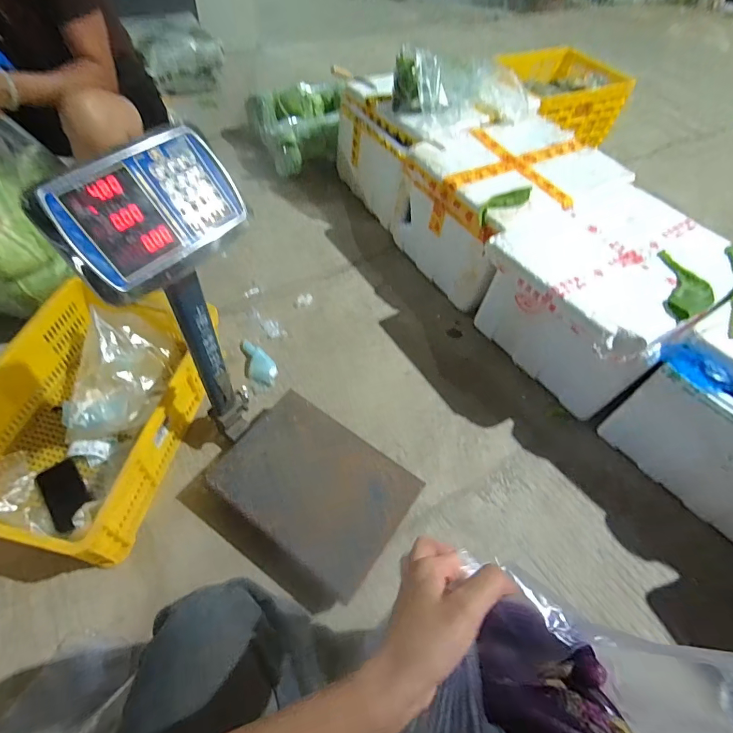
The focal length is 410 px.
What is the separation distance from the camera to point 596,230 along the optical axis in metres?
1.198

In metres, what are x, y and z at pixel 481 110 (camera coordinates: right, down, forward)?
(0.421, -0.950, 1.589)

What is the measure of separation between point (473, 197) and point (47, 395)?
4.214ft

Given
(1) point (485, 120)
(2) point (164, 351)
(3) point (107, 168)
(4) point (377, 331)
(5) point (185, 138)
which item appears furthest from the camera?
(1) point (485, 120)

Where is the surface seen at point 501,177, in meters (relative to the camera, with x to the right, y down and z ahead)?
(0.411, -0.581, 1.312)

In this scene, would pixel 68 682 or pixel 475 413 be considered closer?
pixel 68 682

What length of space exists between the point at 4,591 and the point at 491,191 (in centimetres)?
154.5

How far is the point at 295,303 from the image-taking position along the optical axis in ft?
4.389

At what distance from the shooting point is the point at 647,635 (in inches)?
34.53

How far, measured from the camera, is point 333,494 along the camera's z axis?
0.909 meters

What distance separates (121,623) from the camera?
2.514 ft

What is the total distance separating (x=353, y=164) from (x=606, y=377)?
1.229 metres

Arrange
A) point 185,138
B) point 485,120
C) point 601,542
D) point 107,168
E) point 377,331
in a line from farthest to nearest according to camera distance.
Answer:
point 485,120 > point 377,331 > point 601,542 > point 185,138 > point 107,168

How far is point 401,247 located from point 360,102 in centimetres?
53.7

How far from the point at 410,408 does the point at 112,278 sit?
82.6cm

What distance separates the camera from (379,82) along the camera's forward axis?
1.552 m

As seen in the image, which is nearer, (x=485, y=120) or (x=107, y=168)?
(x=107, y=168)

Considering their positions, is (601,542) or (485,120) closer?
(601,542)

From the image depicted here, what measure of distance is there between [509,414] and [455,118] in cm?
94.8

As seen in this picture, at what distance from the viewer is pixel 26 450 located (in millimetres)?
922

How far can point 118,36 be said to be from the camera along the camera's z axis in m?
1.088

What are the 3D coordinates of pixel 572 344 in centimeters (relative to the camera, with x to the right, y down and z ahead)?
(49.7, -5.2, 102.9)

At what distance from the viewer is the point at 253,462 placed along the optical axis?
0.898 metres
